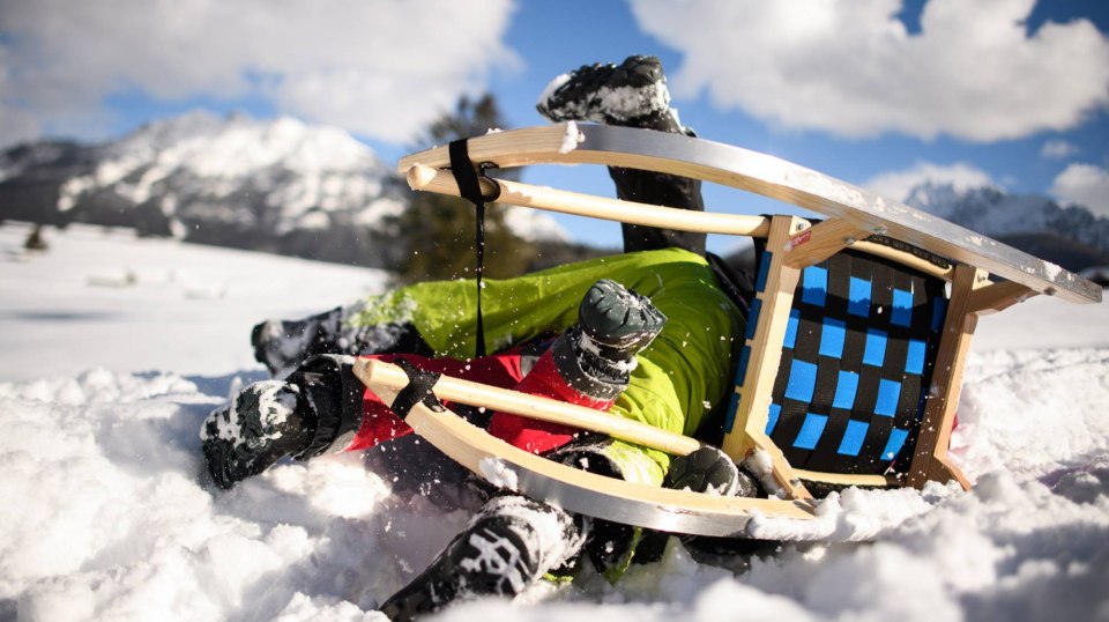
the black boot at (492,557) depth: 0.97 metres
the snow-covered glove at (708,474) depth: 1.17 metres
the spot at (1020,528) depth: 0.92 metres
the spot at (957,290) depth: 1.50 metres
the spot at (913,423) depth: 1.50 metres
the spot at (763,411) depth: 1.33 metres
